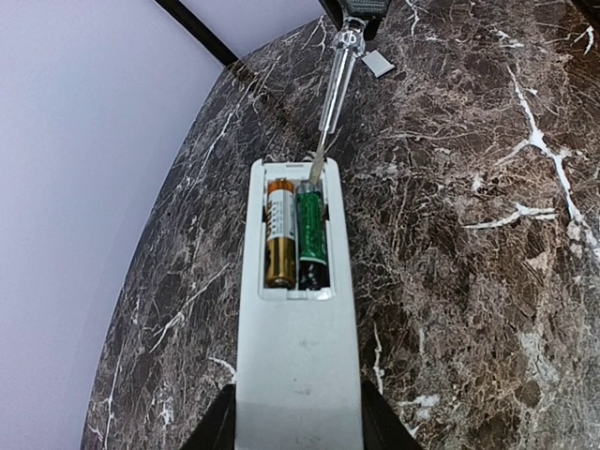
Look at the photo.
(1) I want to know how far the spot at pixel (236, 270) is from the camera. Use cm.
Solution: Roughly 34.1 cm.
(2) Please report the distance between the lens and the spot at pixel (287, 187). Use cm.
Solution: About 12.1 cm from the camera.
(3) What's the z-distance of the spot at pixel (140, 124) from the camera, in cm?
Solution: 59.1 cm or so.
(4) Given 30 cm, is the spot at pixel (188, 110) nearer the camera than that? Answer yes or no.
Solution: no
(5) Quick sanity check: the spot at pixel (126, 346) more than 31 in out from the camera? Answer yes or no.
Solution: no
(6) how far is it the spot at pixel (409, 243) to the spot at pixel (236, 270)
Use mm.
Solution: Just about 186 mm.
